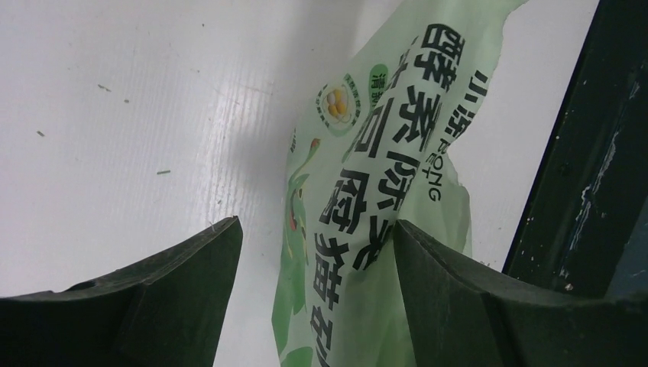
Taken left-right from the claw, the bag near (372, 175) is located 0.9 inches right.
